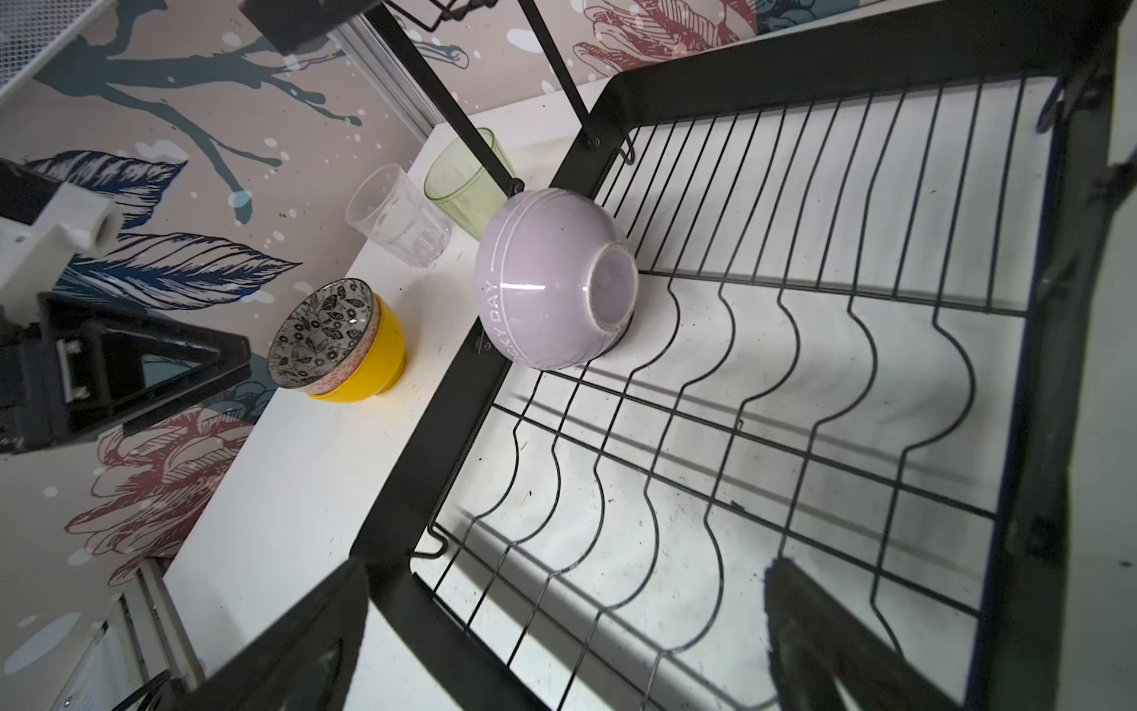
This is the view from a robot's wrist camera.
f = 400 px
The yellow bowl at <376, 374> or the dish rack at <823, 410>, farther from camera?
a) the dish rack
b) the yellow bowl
b
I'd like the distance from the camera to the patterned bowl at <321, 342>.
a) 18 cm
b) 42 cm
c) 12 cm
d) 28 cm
b
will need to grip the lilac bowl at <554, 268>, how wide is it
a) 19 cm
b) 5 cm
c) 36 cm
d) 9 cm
d
